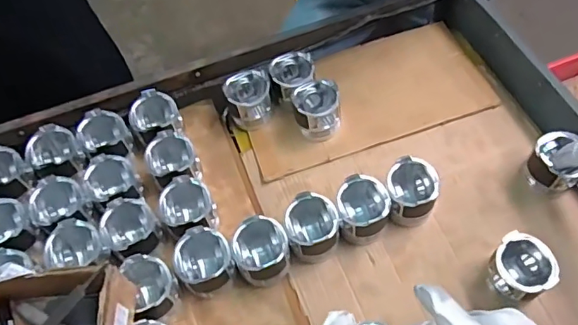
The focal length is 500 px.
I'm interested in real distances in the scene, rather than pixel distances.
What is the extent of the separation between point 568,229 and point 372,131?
36.2 centimetres

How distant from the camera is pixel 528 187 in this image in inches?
32.30

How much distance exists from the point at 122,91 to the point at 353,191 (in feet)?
1.442

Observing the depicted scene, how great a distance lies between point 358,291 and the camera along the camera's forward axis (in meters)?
0.769

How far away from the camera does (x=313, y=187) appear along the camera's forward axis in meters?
0.860

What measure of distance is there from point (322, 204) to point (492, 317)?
1.582ft

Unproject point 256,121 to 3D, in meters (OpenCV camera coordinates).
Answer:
(-0.061, -0.079, 0.945)

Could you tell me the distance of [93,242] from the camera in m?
0.768

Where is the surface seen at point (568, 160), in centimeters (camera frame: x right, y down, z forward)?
(43.1, -0.3, 74.3)

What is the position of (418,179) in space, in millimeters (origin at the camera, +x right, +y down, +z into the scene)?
(209, 27, 792)

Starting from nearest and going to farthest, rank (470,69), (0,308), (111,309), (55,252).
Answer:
(111,309), (0,308), (55,252), (470,69)

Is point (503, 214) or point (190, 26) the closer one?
point (503, 214)

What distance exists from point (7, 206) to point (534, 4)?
7.034 feet

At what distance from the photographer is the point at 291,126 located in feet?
3.052

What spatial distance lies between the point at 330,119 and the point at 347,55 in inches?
8.86

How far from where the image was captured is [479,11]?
36.82 inches

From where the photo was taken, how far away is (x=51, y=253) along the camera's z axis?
769 mm

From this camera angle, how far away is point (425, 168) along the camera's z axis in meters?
0.783

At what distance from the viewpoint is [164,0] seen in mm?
2069

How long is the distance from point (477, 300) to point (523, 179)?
0.732ft

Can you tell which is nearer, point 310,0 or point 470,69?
point 470,69

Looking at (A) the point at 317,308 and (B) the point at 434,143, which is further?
(B) the point at 434,143

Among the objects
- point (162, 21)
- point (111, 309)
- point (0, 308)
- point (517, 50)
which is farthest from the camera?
point (162, 21)
